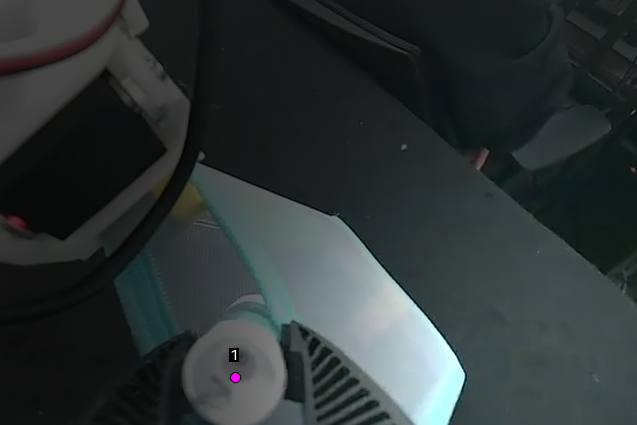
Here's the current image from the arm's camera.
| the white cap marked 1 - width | 0.022m |
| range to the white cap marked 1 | 0.115m |
